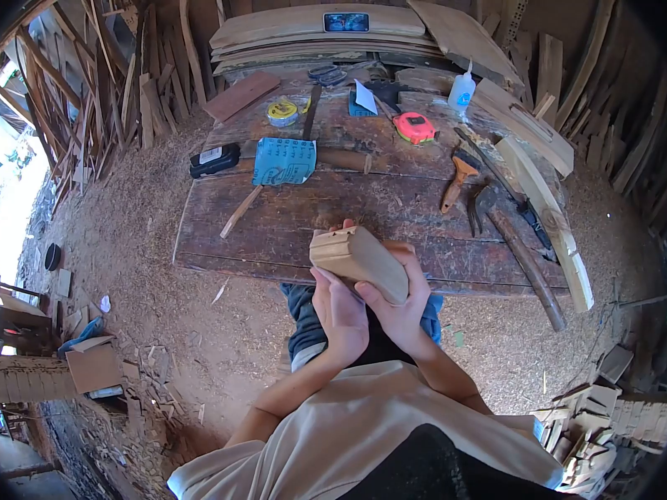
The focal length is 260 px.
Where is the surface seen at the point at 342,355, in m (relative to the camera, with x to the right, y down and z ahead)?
(0.011, 0.127, 0.289)

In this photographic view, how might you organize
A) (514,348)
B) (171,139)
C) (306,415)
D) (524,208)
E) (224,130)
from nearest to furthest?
(306,415) → (524,208) → (224,130) → (514,348) → (171,139)

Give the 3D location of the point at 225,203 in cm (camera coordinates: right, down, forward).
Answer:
(-18.8, -8.1, 41.3)

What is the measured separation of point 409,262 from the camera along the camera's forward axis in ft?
0.869

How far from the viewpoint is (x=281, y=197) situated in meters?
0.414

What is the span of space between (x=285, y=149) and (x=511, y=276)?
1.480 ft

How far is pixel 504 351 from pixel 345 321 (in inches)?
54.32

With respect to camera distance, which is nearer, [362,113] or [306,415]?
[306,415]

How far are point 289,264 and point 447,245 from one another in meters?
0.254

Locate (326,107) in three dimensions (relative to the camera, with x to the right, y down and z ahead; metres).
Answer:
(-0.012, -0.299, 0.475)

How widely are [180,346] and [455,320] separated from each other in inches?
58.95

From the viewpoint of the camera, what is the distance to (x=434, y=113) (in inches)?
18.45

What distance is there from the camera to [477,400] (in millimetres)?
330

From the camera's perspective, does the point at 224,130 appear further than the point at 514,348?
No

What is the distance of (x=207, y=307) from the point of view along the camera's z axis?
1.220 meters

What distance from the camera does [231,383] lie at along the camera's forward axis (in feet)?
3.688

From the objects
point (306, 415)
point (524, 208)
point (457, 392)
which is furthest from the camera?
point (524, 208)

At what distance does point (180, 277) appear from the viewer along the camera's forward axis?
1.263 metres

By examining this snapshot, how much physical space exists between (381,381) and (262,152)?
0.442 metres

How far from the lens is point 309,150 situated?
40.5 cm

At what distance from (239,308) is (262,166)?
1.001 meters

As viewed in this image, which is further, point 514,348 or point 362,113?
point 514,348

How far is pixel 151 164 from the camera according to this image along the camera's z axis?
148.3 cm
